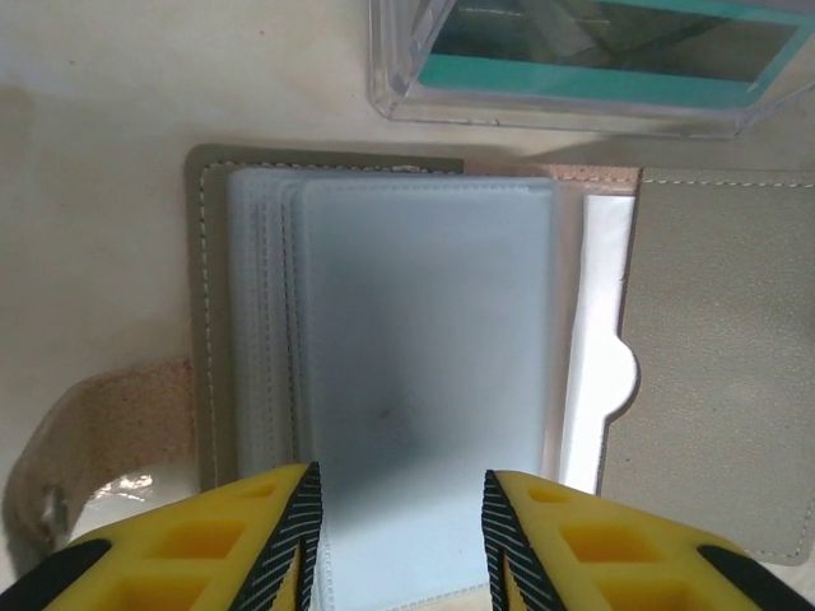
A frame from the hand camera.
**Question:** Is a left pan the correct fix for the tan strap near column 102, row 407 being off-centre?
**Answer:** yes

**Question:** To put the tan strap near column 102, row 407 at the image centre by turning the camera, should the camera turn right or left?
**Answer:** left

